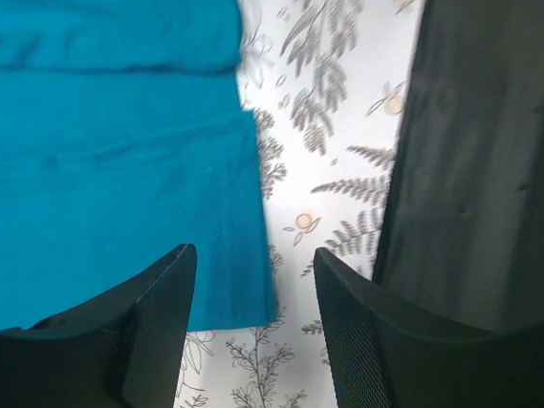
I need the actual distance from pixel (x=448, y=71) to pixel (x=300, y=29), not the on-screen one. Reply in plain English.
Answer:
That's roughly 76 millimetres.
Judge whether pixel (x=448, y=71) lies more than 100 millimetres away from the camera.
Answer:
yes
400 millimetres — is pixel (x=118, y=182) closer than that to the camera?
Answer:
yes
